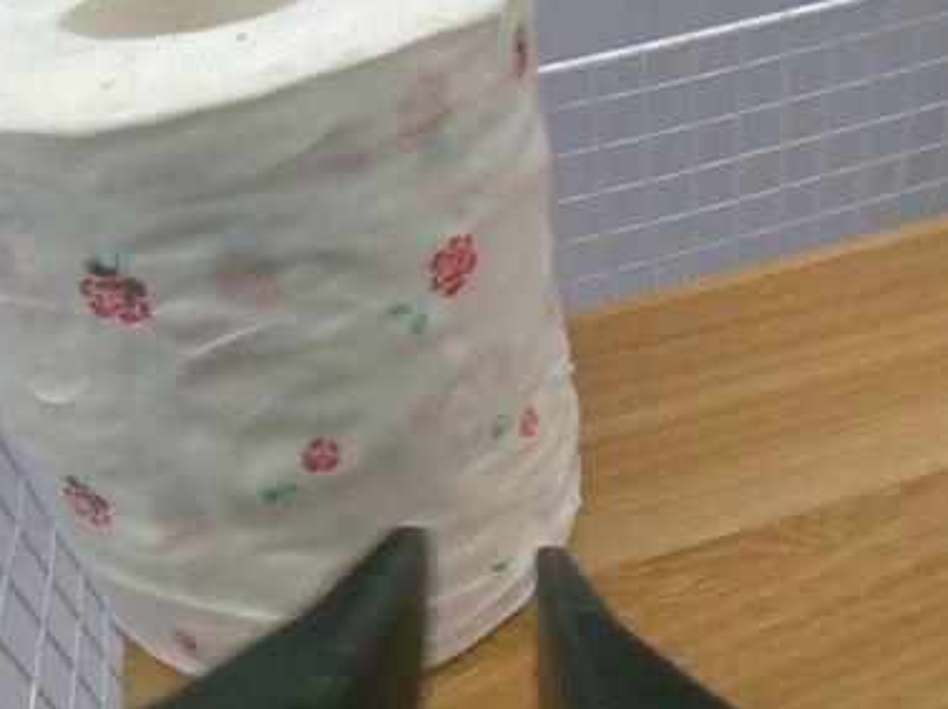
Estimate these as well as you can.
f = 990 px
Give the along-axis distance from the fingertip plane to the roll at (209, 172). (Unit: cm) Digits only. 2
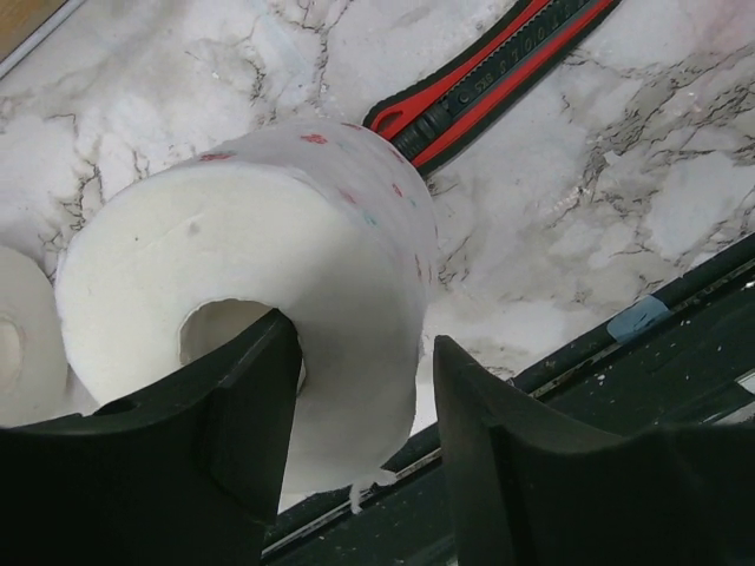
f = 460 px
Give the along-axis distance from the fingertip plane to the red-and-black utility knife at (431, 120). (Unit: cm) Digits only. 11
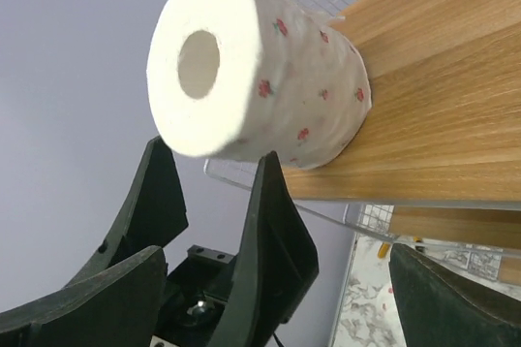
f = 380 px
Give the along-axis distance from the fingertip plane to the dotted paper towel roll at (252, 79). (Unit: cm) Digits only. 9
